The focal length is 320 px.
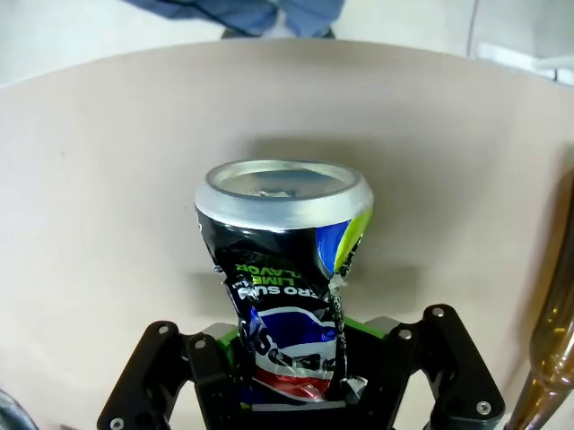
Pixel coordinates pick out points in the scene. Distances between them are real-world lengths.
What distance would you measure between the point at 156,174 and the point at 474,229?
14.4 cm

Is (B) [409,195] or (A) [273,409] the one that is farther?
(B) [409,195]

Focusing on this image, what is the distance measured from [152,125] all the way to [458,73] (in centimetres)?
13.1

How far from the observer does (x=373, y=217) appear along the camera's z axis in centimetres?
13.6

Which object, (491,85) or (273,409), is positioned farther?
(491,85)

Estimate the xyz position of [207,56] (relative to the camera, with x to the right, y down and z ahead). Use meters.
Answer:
(-0.032, -0.067, 0.119)

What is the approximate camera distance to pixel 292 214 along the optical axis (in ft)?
0.28

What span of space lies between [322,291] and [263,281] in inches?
0.70

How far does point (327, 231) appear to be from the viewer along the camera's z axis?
0.289 feet

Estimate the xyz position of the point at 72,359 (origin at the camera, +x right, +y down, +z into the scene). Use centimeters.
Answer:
(-15.6, 10.0, 18.5)

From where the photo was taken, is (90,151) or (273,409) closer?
(273,409)

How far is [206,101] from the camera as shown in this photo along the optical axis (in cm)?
12.4

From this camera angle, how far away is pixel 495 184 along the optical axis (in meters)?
0.12

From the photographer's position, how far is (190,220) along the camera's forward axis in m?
0.14

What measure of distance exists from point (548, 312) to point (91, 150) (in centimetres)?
24.7

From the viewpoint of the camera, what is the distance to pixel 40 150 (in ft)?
0.45

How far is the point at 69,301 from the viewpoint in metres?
0.17
